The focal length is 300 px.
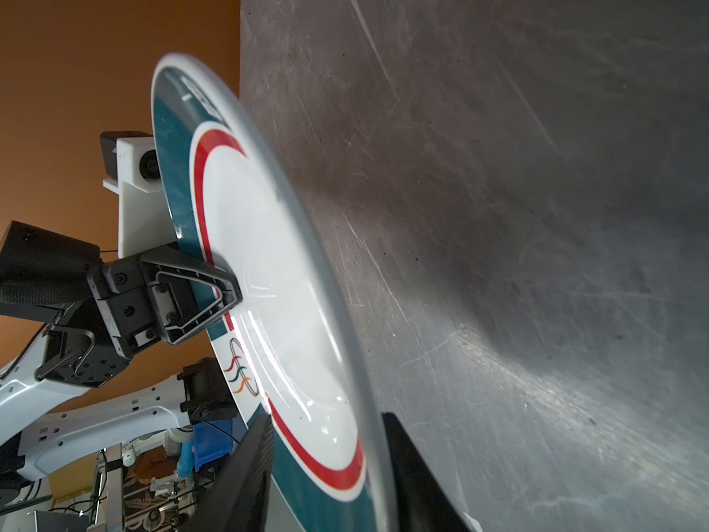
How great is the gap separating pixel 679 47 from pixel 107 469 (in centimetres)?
100.3

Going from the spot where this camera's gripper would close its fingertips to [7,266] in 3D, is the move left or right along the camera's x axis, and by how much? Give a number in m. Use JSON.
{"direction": "left", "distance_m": 0.237}

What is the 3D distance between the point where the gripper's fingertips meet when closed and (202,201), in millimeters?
138

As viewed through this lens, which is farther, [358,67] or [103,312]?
[358,67]

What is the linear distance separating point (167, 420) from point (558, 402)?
0.47m

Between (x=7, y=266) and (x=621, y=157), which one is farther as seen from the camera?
(x=7, y=266)

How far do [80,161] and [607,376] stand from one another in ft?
2.54

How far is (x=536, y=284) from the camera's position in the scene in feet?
0.56

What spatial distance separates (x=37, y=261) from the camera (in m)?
0.20

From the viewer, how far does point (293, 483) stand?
15.6cm

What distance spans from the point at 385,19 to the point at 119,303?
287 mm

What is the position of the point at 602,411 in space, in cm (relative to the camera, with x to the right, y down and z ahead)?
(11.5, 6.3, 15.5)

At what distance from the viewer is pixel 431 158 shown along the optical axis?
0.721ft

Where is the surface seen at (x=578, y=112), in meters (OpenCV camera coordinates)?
(0.104, -0.068, 0.151)

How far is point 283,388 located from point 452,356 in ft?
0.39

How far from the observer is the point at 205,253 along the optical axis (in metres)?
0.20

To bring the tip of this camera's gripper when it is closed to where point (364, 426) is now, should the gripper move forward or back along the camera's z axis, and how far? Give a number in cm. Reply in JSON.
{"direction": "back", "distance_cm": 3.6}

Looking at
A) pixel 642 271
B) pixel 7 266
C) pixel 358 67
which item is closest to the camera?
pixel 642 271

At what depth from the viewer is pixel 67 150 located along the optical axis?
0.50 meters

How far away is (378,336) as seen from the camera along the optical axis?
0.936ft

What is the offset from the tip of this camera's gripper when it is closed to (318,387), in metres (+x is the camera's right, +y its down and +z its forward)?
(-0.007, 0.006, 0.047)

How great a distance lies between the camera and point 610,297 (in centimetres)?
14.9

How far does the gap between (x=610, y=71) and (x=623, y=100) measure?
0.01m

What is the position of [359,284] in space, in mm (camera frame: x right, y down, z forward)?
(3, 17, 303)

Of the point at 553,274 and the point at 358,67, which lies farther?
the point at 358,67

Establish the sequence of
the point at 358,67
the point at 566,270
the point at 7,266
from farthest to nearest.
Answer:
the point at 358,67, the point at 7,266, the point at 566,270

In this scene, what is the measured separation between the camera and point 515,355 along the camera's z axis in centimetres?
18.5
